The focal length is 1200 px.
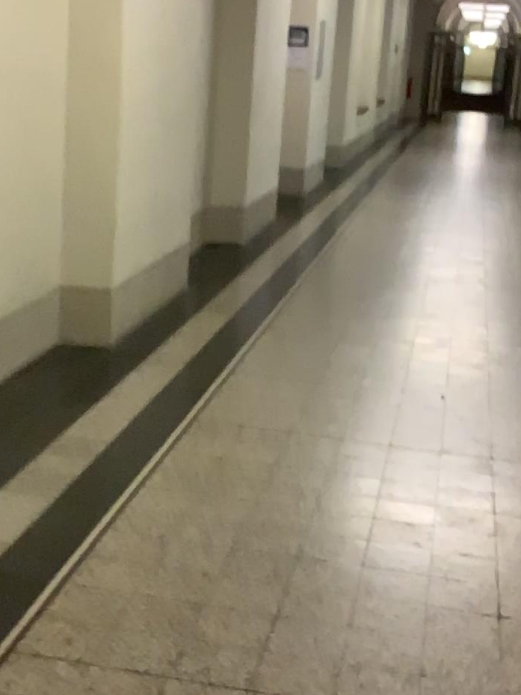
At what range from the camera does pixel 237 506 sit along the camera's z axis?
13.4 ft

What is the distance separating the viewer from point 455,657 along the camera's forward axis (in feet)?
10.4

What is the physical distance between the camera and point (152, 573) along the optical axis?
139 inches

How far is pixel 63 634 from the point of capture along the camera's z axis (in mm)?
3129

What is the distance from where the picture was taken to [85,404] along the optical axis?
4.98 metres

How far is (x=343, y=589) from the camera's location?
3.52m

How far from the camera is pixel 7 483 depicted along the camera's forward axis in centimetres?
416
